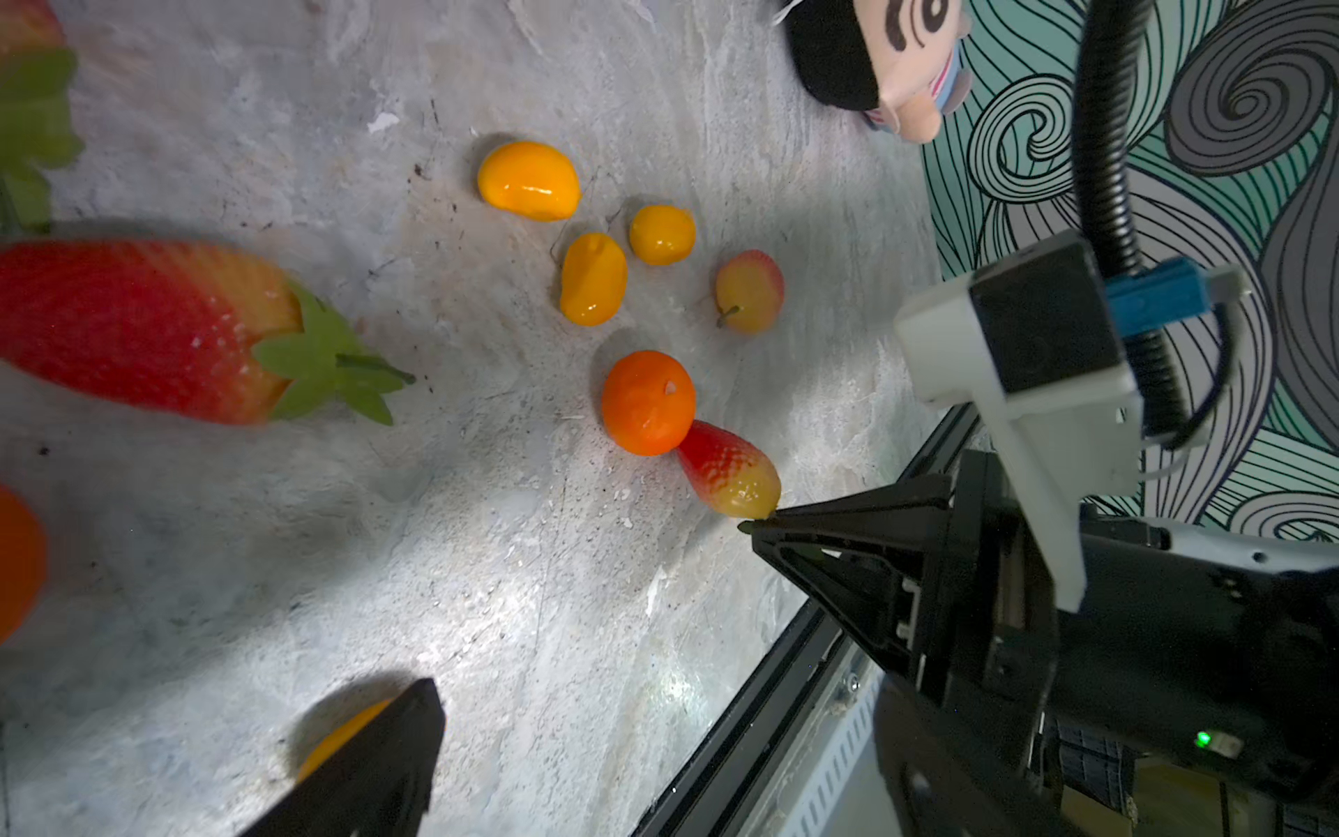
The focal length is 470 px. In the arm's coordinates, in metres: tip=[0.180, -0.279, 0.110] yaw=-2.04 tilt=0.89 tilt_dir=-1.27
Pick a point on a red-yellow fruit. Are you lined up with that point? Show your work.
Red-yellow fruit: pixel (752, 290)
Going straight down, the gripper lands at: (477, 601)
Error right in the image: about 0.126 m
Error up in the image: about 0.131 m
Image right, in the arm's axes = (cos(yaw), sin(yaw)) = (cos(-2.04), sin(-2.04)) = (-0.452, -0.892)
Image up, in the arm's axes = (-sin(yaw), cos(yaw)) = (0.892, -0.452)
Move = error right * image right + error up * image up = 0.126 * (-0.452, -0.892) + 0.131 * (0.892, -0.452) = (0.060, -0.172) m
New position = tip + move = (0.180, -0.279) + (0.060, -0.172) = (0.240, -0.451) m
Length of the move = sqrt(0.060^2 + (-0.172)^2) = 0.182 m
Lined up (within 0.02 m)? 0.182 >= 0.02, so no
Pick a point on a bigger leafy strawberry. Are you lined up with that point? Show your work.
Bigger leafy strawberry: pixel (146, 330)
Going straight down, the gripper lands at: (477, 601)
Error right in the image: about -0.084 m
Error up in the image: about 0.071 m
Image right, in the arm's axes = (cos(yaw), sin(yaw)) = (cos(-2.04), sin(-2.04)) = (-0.452, -0.892)
Image up, in the arm's axes = (-sin(yaw), cos(yaw)) = (0.892, -0.452)
Move = error right * image right + error up * image up = -0.084 * (-0.452, -0.892) + 0.071 * (0.892, -0.452) = (0.101, 0.043) m
New position = tip + move = (0.180, -0.279) + (0.101, 0.043) = (0.281, -0.236) m
Length of the move = sqrt(0.101^2 + 0.043^2) = 0.110 m
Lined up (within 0.02 m)? 0.110 >= 0.02, so no
